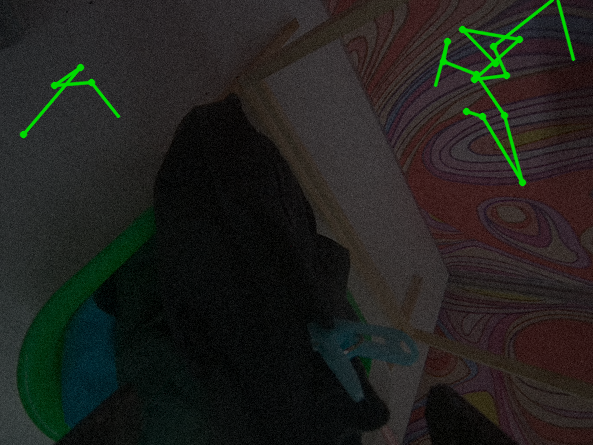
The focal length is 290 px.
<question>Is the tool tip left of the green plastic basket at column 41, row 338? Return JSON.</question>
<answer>{"result": false}</answer>
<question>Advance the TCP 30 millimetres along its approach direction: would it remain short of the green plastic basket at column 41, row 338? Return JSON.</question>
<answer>{"result": true}</answer>
